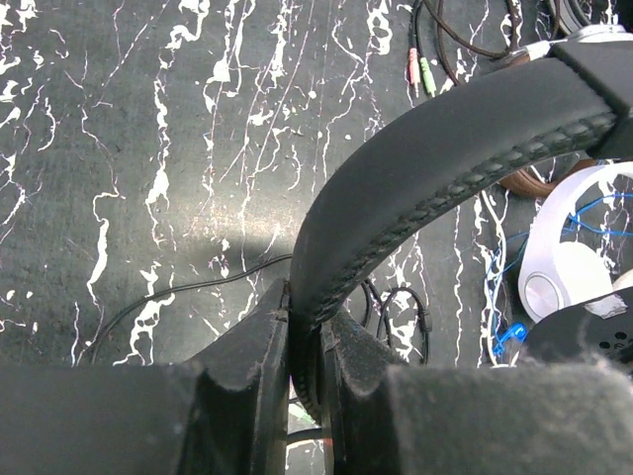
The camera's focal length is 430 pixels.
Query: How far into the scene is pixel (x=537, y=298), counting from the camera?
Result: approx. 16.1 in
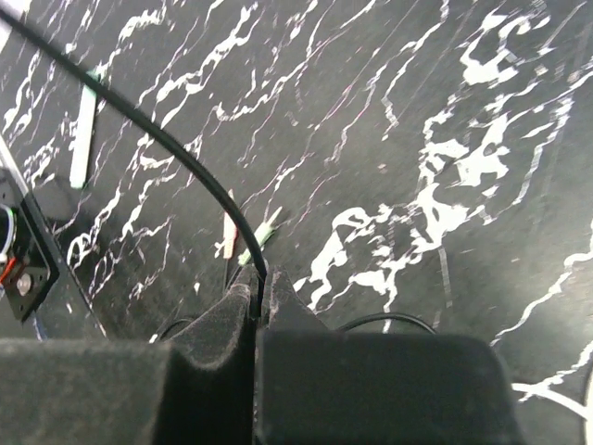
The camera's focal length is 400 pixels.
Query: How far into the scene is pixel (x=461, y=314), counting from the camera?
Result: approx. 8.0 in
